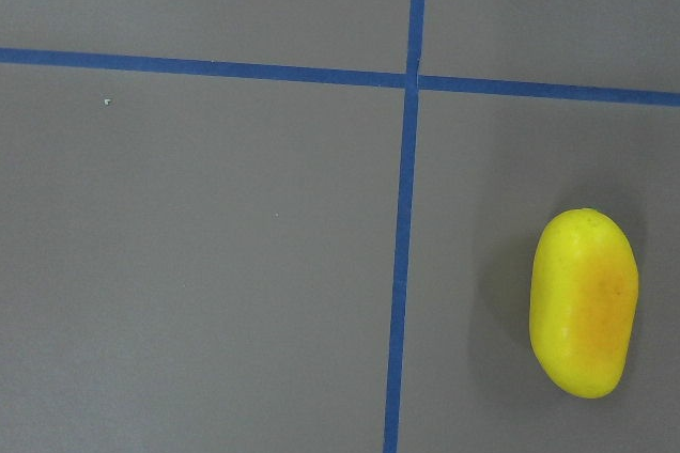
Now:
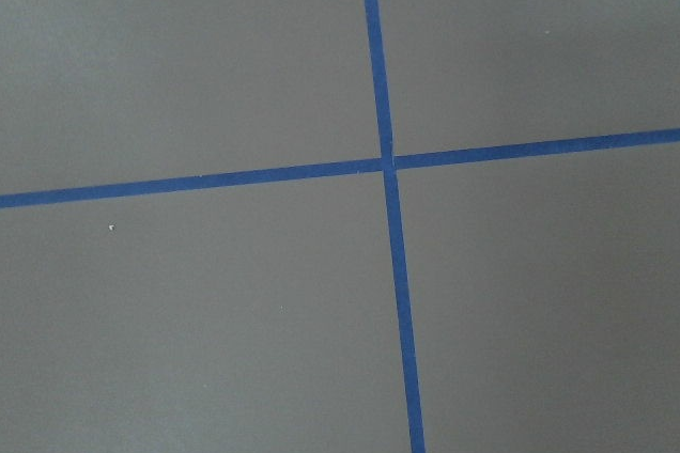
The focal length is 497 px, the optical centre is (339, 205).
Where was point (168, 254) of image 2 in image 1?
[164, 139]
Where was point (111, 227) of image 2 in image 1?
[107, 100]
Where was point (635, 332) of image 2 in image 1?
hidden
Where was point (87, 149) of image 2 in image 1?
[92, 12]
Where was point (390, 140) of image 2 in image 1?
[418, 57]
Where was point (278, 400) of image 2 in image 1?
[258, 308]
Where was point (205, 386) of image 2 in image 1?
[184, 283]
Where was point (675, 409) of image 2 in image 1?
[653, 374]
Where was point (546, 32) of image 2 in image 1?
out of view
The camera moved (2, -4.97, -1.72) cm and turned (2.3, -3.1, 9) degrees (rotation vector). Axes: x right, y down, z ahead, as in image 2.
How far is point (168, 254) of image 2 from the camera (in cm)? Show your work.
Same point in image 1: (164, 139)
Lens distortion: small
Corrected for the turn = (164, 139) rotated by (-2.3, 3.1, -9) degrees = (188, 186)
Shift in y = 186 − 254 = -68 px
Pixels from centre = 186 − 205 = -19 px
Depth = (focal length × move down − pixels from centre × move ahead) ÷ shift = (497 × (-4.97) − (-19) × (-1.72)) ÷ (-68) = (-2470.09 − 32.68) ÷ (-68) = -2502.77 ÷ (-68) = 36.8 cm
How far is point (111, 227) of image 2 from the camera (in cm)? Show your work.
Same point in image 1: (107, 100)
Lens distortion: small
Corrected for the turn = (107, 100) rotated by (-2.3, 3.1, -9) degrees = (129, 157)
Shift in y = 157 − 227 = -70 px
Pixels from centre = 157 − 205 = -48 px
Depth = (focal length × move down − pixels from centre × move ahead) ÷ shift = (497 × (-4.97) − (-48) × (-1.72)) ÷ (-70) = (-2470.09 − 82.56) ÷ (-70) = -2552.65 ÷ (-70) = 36.5 cm
